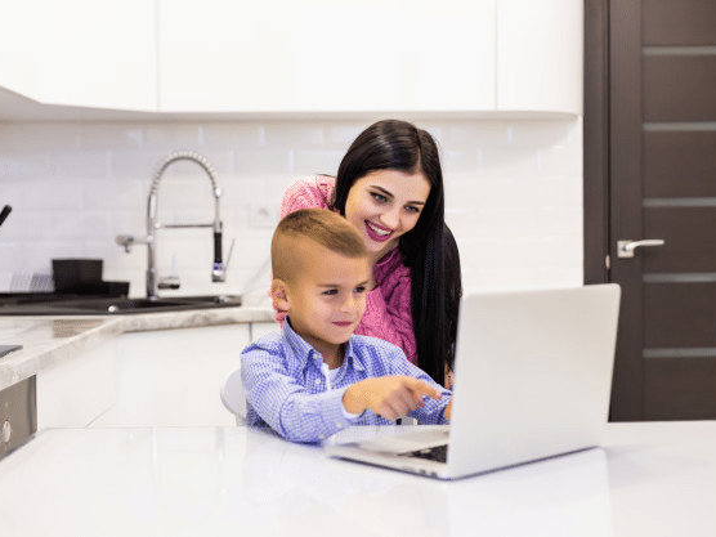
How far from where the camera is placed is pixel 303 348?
146 cm

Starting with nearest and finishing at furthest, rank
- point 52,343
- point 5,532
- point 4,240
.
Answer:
point 5,532
point 52,343
point 4,240

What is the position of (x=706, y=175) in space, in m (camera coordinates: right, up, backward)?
(1.26, 0.33, -3.54)

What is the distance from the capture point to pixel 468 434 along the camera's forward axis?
1.08 metres

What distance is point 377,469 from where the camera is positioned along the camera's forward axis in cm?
115

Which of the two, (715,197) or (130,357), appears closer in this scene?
(130,357)

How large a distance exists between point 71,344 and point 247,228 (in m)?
1.39

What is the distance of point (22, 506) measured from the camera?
1.01m

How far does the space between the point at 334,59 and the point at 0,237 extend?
1300 millimetres

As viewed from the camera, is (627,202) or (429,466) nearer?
(429,466)

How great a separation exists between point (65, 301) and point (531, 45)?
5.65ft

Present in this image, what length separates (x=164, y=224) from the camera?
11.0 feet

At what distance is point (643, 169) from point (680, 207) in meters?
0.19

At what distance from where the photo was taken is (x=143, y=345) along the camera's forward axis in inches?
107

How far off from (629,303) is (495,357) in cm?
256

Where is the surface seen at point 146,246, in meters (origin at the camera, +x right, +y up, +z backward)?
(-0.74, 0.08, -3.47)

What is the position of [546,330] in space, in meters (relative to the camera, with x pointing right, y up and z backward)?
(0.22, -0.07, -1.14)

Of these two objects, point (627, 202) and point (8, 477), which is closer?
point (8, 477)

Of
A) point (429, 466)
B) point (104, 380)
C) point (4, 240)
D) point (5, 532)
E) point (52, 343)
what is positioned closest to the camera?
point (5, 532)

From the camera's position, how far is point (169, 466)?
46.1 inches

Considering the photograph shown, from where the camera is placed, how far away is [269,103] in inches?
126

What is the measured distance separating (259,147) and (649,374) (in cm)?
160

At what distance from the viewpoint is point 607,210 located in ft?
11.7
